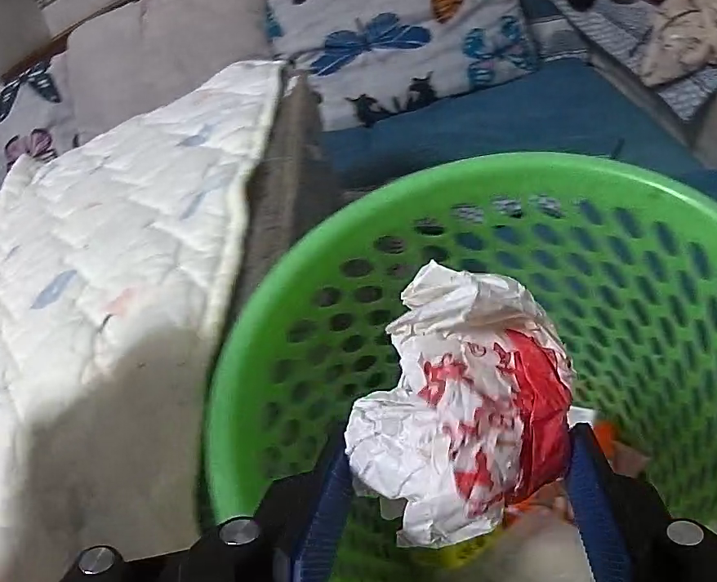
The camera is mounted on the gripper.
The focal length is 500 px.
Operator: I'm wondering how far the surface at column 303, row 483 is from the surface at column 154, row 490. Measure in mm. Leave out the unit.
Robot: 131
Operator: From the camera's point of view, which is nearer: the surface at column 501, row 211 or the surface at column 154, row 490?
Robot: surface at column 154, row 490
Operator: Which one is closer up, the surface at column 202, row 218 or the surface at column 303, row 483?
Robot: surface at column 303, row 483
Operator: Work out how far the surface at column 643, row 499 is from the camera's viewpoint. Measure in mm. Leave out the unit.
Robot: 77
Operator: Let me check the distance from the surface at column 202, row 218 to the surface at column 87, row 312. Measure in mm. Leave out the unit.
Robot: 100
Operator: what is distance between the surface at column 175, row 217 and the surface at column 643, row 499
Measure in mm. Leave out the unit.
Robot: 338
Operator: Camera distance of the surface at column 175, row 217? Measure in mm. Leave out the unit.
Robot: 344
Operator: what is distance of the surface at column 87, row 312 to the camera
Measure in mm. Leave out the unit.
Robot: 300
